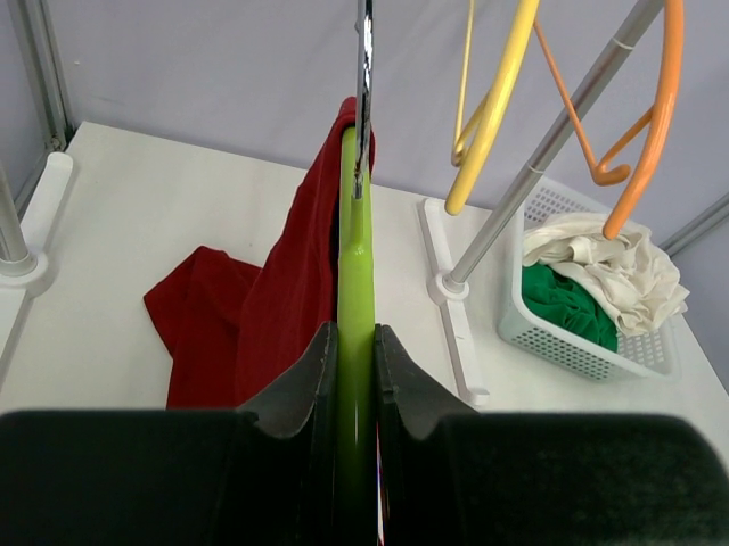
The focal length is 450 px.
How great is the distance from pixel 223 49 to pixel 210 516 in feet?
2.19

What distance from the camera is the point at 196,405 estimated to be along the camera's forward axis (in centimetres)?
46.8

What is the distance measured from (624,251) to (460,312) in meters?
0.27

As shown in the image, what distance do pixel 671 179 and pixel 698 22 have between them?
1.011 feet

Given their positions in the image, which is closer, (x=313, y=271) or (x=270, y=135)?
(x=313, y=271)

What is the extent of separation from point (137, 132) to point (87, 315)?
331mm

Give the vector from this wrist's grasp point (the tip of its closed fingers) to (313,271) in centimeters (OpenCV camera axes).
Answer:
(-2.3, -2.2, 6.4)

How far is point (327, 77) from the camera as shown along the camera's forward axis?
2.070 feet

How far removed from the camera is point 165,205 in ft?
2.01

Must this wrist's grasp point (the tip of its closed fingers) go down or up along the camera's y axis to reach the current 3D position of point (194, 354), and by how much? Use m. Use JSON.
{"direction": "down", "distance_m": 0.068}

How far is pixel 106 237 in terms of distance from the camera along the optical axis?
0.55 m

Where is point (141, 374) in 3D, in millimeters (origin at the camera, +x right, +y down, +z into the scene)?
(-240, 104, 471)

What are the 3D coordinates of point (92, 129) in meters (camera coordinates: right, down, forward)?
(-0.405, -0.220, 0.651)

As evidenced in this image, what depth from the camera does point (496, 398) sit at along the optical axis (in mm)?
604

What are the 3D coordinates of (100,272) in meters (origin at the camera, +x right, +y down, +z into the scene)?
(-0.316, -0.006, 0.524)

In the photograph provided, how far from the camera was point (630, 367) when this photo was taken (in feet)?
1.91

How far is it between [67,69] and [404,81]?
0.47 m

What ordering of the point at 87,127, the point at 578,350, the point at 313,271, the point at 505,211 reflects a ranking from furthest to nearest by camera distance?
the point at 87,127 > the point at 578,350 > the point at 505,211 > the point at 313,271

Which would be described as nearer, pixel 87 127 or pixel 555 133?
pixel 555 133

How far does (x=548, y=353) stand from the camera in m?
0.65

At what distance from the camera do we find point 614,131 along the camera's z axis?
73.5cm

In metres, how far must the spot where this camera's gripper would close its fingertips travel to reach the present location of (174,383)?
0.39

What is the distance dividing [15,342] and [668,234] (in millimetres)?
1158

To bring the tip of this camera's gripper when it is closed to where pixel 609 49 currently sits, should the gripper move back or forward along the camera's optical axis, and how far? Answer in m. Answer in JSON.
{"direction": "forward", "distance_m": 0.245}

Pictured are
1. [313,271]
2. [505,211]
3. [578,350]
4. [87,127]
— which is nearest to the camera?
[313,271]

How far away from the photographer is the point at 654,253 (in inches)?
27.38

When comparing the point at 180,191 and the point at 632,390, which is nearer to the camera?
the point at 180,191
